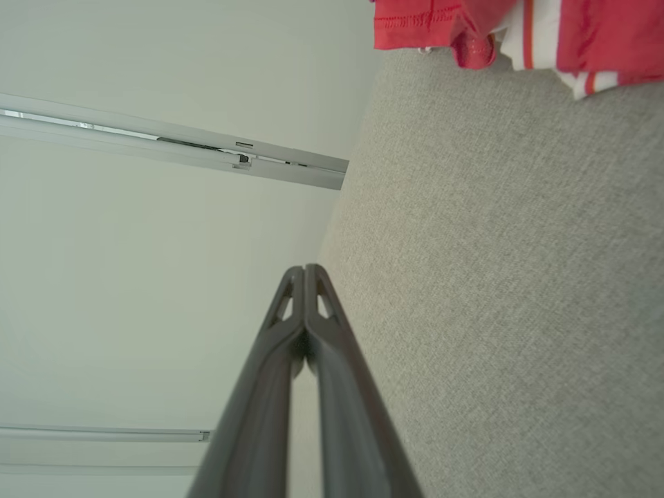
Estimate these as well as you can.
measured depth of the spot at [590, 115] - 148 millimeters
real distance the spot at [133, 440] to the spot at [590, 115] - 1379 millimeters
the spot at [28, 254] distance to camera - 709 millimeters
the spot at [79, 297] or the spot at [624, 134] nearer camera - the spot at [624, 134]
